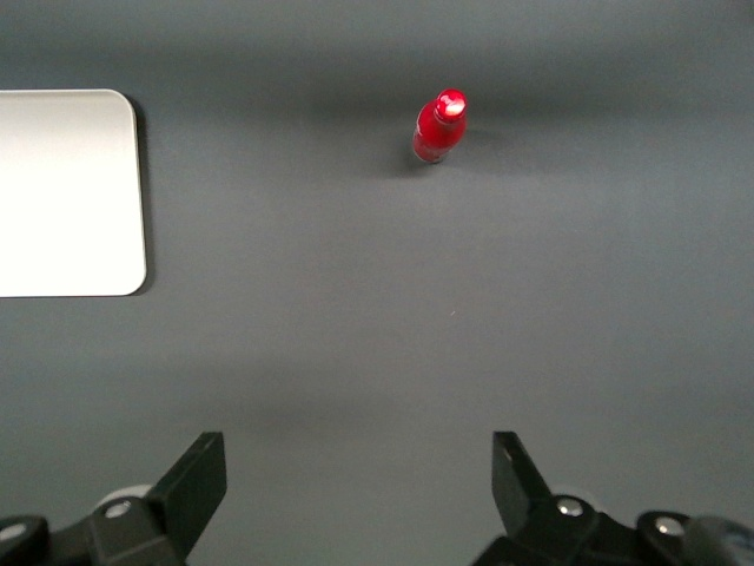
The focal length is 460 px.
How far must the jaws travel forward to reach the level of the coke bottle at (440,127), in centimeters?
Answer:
The coke bottle at (440,127) is 31.1 cm ahead.
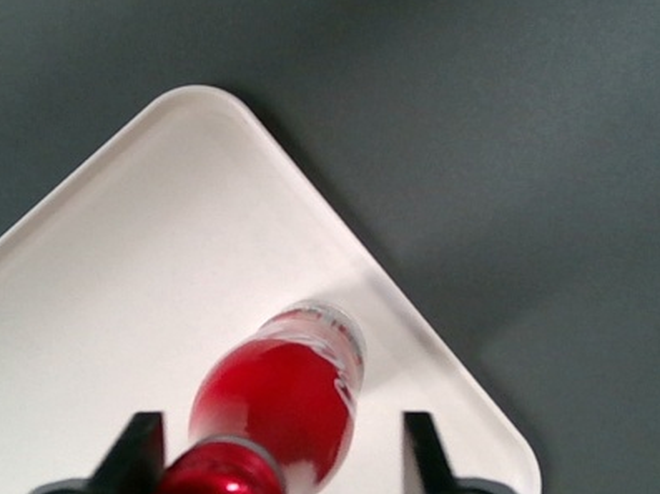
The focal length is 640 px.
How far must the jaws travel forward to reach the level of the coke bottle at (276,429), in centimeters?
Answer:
The coke bottle at (276,429) is 1.2 cm ahead.
